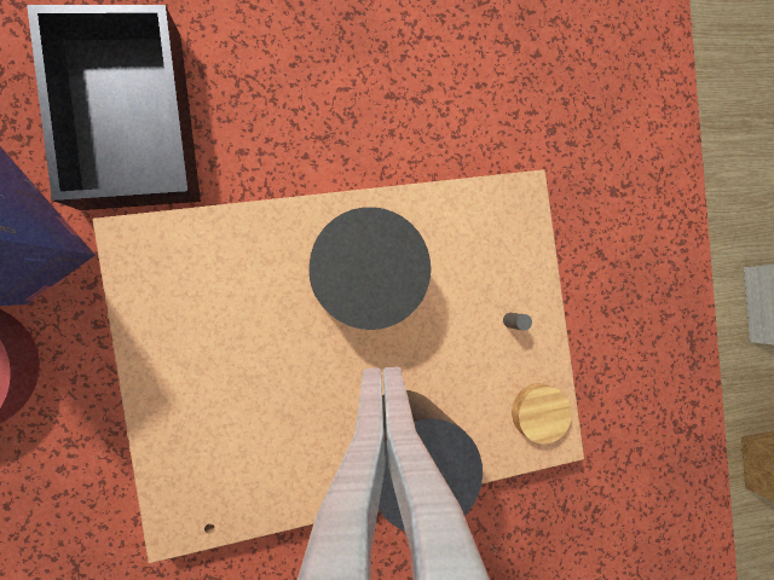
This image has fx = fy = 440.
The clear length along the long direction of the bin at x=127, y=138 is 70 millimeters.
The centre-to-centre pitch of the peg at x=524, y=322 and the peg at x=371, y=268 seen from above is 75 millimeters.
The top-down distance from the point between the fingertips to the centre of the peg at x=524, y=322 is 75 millimeters.
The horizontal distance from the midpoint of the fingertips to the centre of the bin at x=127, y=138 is 145 millimeters.
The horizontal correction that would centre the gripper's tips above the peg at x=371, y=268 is 37 millimeters.
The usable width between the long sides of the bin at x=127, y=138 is 44 millimeters.
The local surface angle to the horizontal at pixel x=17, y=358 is 90°.
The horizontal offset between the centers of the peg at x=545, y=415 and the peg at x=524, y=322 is 47 millimeters.
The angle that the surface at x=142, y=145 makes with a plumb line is 90°.
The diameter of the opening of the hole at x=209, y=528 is 4 millimeters.
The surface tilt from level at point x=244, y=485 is 0°.
